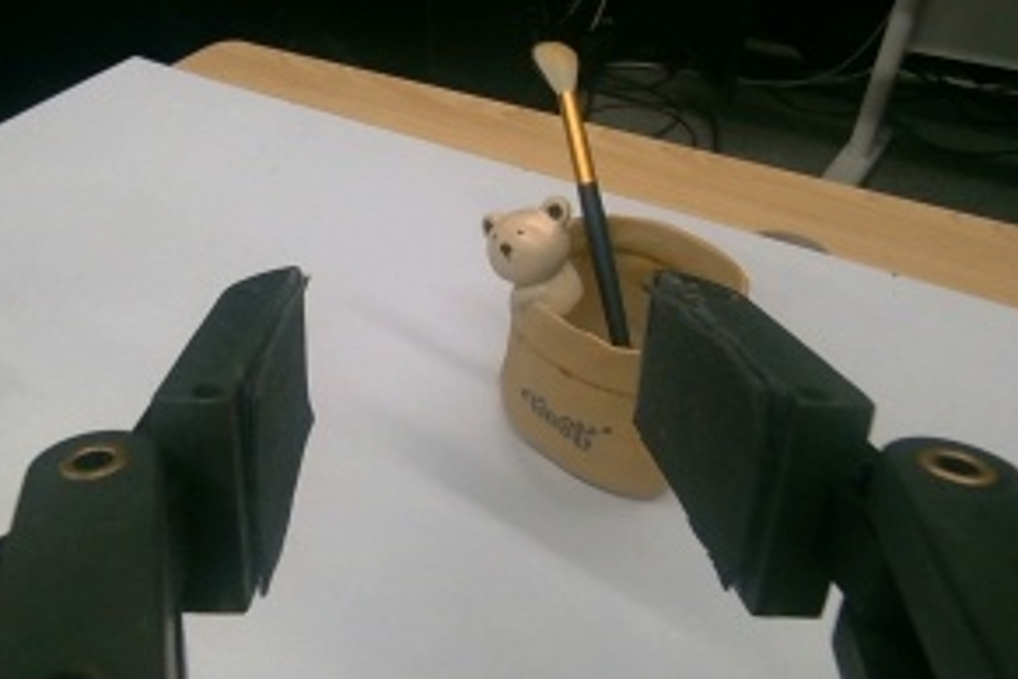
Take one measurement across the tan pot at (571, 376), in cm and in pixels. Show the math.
True size ≈ 9.5 cm
Edge pixels: (562, 463), (663, 224)
Size in the image = √((663 - 562)² + (463 - 224)²) = 259 px
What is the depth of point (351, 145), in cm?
50.6
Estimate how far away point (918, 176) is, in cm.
153.7
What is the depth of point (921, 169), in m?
1.56
